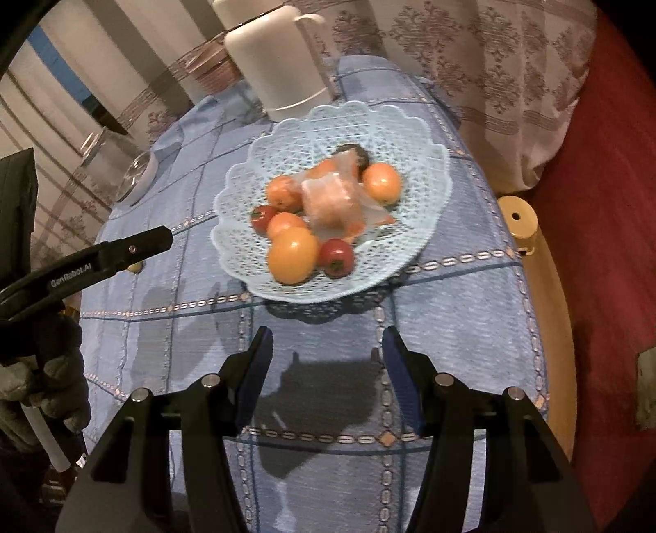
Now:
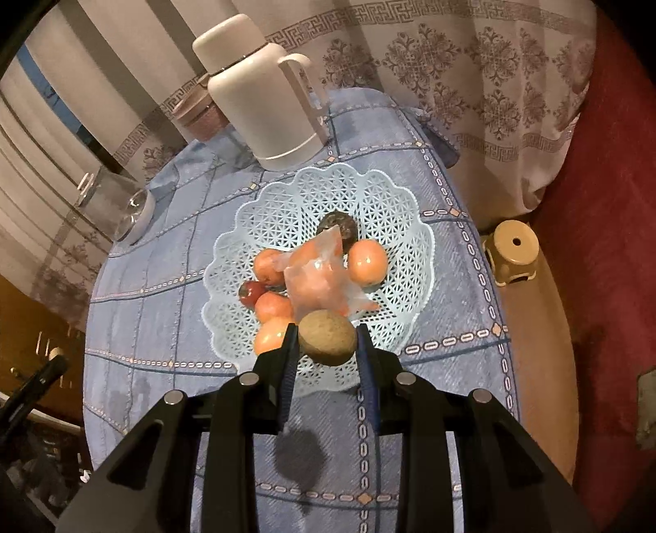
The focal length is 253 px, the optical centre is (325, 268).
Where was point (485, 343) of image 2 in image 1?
[500, 262]
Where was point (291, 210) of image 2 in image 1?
[304, 145]
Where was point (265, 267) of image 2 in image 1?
[278, 191]
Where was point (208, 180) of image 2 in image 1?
[215, 135]
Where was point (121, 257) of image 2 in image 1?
[120, 218]
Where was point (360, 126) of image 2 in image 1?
[368, 84]
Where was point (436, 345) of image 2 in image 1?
[454, 261]
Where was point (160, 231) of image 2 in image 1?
[164, 186]
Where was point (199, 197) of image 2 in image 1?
[206, 150]
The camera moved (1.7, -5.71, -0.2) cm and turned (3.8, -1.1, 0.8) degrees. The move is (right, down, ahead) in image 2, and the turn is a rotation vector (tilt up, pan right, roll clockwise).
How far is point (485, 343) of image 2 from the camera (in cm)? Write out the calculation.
In image 1: (500, 262)
Lens distortion: too large to triangulate
Estimated depth ~ 17.2 cm
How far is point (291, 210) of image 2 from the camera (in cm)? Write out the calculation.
In image 1: (304, 145)
Lens distortion: too large to triangulate
Estimated depth ~ 27.4 cm
